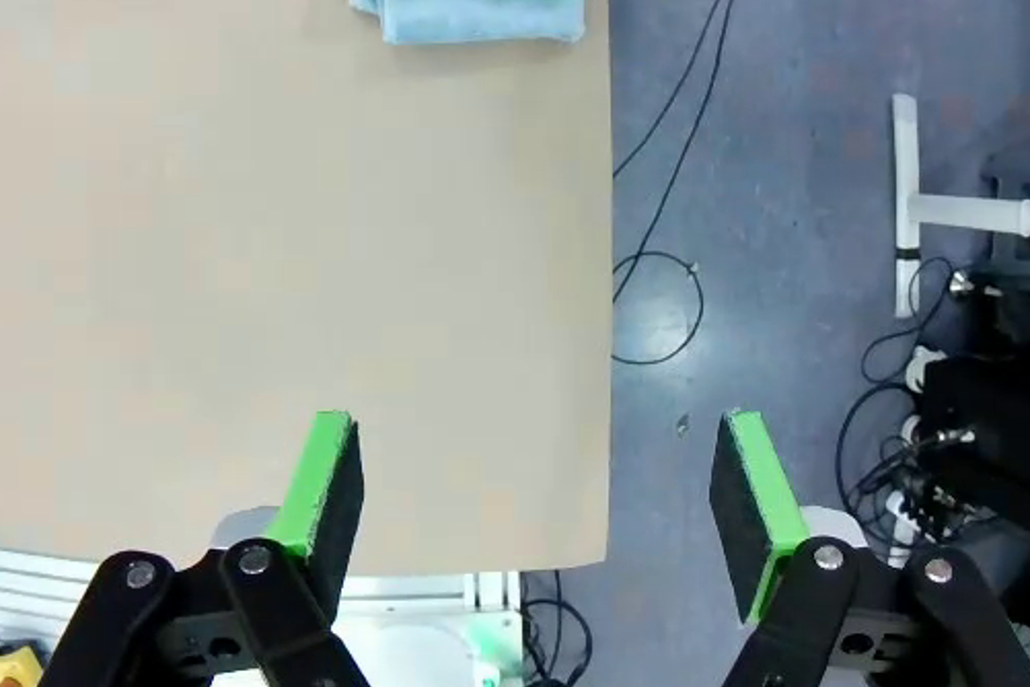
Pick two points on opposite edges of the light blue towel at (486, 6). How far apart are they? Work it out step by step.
Physical size ≈ 17.7 cm
Edge pixels: (350, 3), (582, 9)
Size in the image = √((582 - 350)² + (9 - 3)²) = 232 px
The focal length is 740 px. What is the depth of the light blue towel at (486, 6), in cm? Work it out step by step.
Distance from the camera = focal length × physical size / size in the image = 740 × 17.7 / 232 = 56.5 cm
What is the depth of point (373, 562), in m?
0.58
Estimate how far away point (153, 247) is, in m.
0.54
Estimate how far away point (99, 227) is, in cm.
53.7
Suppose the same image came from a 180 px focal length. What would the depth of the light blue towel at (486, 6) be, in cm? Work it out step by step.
Distance from the camera = focal length × physical size / size in the image = 180 × 17.7 / 232 = 13.7 cm
